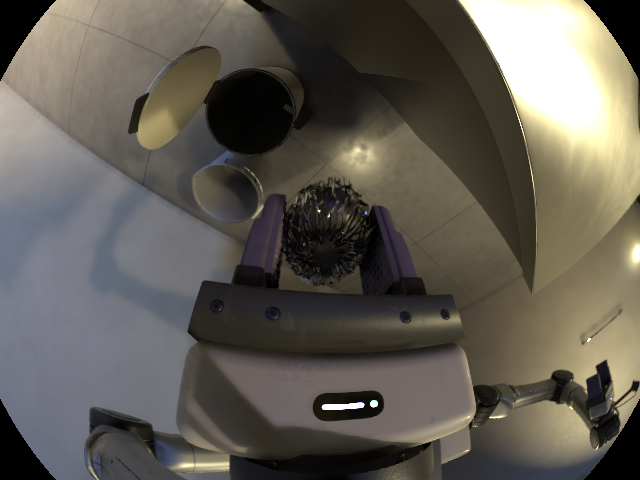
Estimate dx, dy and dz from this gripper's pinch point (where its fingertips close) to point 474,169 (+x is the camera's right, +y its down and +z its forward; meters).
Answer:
(0.233, -0.098, 0.126)

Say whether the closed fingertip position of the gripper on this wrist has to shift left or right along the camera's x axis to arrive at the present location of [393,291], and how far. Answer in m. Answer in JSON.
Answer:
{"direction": "right", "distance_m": 0.029}

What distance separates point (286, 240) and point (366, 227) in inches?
1.66

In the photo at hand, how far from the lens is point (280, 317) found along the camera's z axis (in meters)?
0.060

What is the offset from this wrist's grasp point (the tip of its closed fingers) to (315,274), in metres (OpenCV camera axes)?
(-0.006, 0.030, -0.008)

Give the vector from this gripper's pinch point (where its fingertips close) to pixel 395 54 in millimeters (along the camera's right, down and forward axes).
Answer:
(81, -198, 36)

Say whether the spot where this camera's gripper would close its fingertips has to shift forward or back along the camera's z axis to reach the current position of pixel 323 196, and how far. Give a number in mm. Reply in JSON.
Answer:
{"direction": "back", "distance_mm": 29}

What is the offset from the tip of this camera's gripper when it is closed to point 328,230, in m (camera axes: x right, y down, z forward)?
(0.001, 0.006, -0.036)

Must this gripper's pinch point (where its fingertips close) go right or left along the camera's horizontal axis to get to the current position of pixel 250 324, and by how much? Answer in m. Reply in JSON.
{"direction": "left", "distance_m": 0.023}

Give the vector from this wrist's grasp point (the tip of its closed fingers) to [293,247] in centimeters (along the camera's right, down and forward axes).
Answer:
(-1.7, 1.4, -1.8)

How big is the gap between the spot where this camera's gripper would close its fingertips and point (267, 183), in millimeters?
953

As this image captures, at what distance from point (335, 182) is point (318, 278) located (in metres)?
0.059

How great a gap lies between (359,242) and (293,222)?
0.037m

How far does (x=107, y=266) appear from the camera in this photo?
639 millimetres

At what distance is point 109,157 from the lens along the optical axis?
0.778 m

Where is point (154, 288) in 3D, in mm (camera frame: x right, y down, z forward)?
(-777, 228, 784)

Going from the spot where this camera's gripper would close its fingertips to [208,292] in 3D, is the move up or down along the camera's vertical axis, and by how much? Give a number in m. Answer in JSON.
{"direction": "down", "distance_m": 0.027}

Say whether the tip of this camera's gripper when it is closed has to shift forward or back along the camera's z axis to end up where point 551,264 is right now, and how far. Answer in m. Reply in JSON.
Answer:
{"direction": "forward", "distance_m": 0.047}

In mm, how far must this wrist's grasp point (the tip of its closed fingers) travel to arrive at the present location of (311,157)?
861

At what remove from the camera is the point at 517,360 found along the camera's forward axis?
131.4 cm
